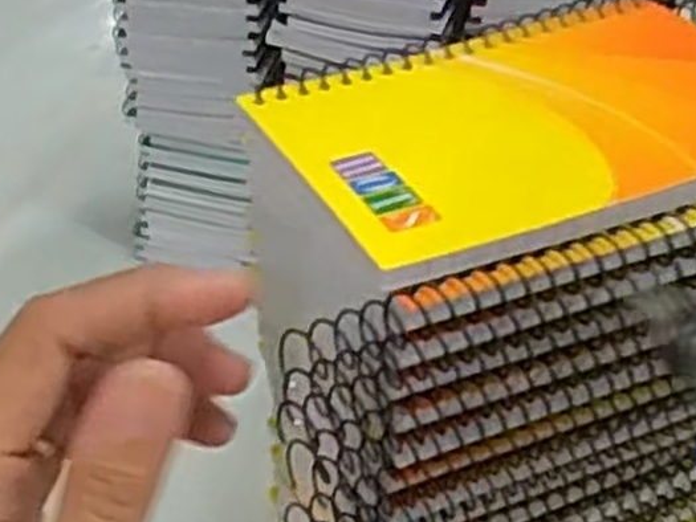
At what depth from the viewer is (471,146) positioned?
0.804ft

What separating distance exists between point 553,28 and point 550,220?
9.1 cm

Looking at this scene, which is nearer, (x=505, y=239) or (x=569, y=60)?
(x=505, y=239)

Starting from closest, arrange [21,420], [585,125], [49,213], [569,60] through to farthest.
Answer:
[21,420], [585,125], [569,60], [49,213]

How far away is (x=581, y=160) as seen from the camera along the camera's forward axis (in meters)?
0.241

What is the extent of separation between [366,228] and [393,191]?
1.6 cm

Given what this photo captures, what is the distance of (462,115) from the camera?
0.256m

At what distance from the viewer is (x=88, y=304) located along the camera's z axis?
0.669 feet

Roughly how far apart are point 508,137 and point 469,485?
0.291ft

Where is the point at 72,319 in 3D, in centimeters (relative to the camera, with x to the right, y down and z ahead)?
(-5.6, 1.2, 20.1)

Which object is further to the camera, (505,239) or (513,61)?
(513,61)

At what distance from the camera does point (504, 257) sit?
223 mm

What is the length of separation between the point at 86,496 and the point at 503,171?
0.388 feet

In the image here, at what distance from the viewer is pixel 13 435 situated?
0.194 metres

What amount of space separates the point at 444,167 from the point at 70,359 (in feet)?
0.318

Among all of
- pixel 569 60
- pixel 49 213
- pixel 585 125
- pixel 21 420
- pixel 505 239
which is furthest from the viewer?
pixel 49 213

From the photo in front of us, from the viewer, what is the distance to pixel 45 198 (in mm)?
764

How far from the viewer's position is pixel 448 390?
23.6cm

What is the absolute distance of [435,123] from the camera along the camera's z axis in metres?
0.254

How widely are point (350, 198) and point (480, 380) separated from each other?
0.174 ft

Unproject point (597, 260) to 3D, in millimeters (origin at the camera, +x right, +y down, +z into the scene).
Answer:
(54, 0, 229)

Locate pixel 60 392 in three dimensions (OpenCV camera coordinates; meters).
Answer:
(-0.058, 0.027, 0.198)

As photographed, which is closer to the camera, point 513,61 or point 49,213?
point 513,61
